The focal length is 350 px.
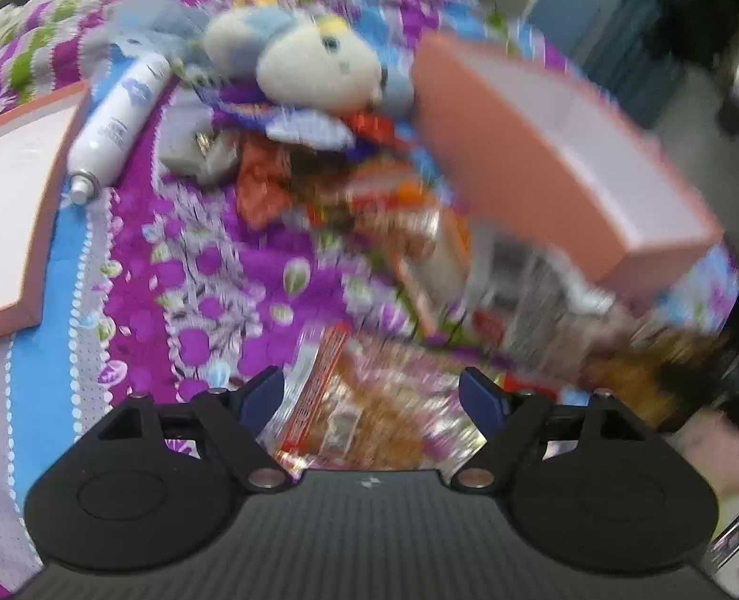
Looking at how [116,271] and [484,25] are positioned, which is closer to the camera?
[116,271]

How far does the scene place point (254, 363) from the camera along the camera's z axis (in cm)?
21.2

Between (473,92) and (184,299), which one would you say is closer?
(184,299)

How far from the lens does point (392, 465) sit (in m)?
0.191

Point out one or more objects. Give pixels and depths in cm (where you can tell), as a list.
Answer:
- clear orange-and-pink snack packet (373, 410)
- purple floral bedspread (193, 259): 22.7 cm
- white-and-blue plush toy (321, 65): 28.9 cm
- deep salmon-pink cardboard box (539, 159): 22.8 cm

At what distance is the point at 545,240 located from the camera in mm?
239

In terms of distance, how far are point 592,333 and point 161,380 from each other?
0.808ft

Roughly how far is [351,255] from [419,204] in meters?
0.064

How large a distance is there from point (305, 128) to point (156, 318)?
199mm

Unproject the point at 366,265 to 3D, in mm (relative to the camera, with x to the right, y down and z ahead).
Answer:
(-2, -26, 263)

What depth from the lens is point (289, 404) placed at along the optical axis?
0.660 ft

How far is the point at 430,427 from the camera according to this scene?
0.682 ft

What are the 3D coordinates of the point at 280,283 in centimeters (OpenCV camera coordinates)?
(-5.8, -1.1, 22.7)

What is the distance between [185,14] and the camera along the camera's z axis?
0.312 m

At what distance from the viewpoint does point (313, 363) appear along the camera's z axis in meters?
0.219

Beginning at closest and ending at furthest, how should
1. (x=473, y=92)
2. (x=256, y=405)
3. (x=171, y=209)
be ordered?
(x=256, y=405) < (x=171, y=209) < (x=473, y=92)

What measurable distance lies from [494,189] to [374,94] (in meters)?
0.170

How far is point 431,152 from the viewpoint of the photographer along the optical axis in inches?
14.48
